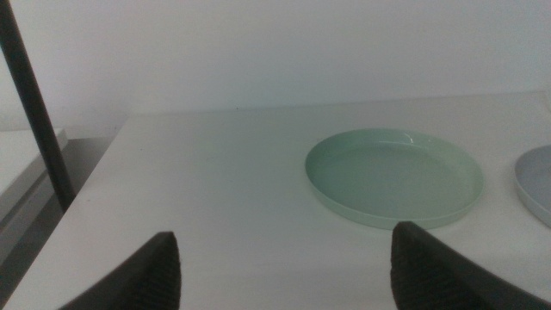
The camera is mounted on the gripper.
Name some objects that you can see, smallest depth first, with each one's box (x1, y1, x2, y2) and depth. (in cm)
- black pole: [0, 0, 75, 213], 35.0 cm
- green plate: [306, 128, 484, 229], 43.6 cm

